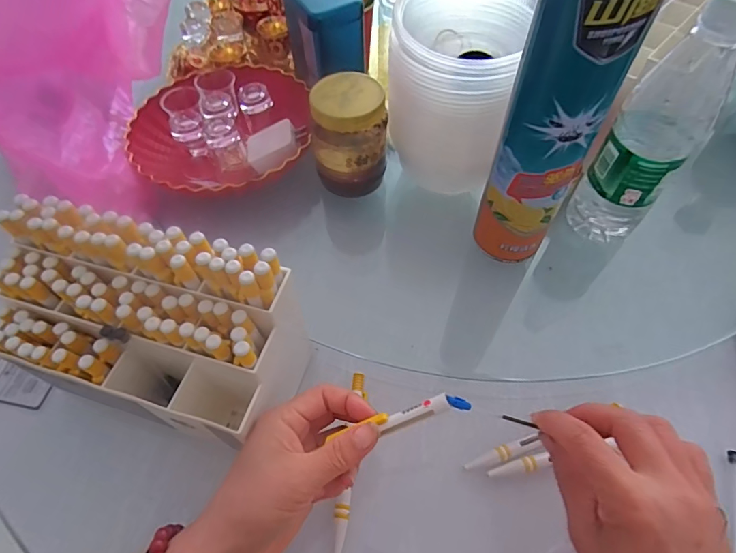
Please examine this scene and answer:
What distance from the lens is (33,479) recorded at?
34.6 cm

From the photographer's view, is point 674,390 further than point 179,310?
Yes

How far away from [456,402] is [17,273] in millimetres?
306

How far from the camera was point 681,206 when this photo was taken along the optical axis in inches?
26.88

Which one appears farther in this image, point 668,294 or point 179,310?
point 668,294

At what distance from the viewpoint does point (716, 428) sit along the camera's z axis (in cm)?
36.4

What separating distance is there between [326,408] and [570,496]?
156mm

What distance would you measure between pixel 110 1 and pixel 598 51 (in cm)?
29.9

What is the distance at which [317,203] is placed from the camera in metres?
0.519

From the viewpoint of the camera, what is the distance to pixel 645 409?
378mm

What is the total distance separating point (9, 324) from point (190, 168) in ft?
0.819

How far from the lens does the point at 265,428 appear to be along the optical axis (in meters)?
0.275

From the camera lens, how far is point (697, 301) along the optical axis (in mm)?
427

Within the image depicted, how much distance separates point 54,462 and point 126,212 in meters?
0.228

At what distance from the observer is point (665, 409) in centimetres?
37.7

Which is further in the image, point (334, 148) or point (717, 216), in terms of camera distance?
point (717, 216)

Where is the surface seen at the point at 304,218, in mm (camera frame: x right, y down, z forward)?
(-78, -70, 525)

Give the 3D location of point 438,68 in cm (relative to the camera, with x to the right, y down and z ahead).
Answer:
(5.7, -16.9, 35.3)

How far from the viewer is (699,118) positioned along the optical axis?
319 mm

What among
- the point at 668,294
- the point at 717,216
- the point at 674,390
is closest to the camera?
the point at 674,390

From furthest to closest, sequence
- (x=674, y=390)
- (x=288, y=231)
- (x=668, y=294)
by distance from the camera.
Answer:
(x=288, y=231) → (x=668, y=294) → (x=674, y=390)

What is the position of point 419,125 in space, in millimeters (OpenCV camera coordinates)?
(47, -139, 400)

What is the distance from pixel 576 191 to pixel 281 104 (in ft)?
1.089
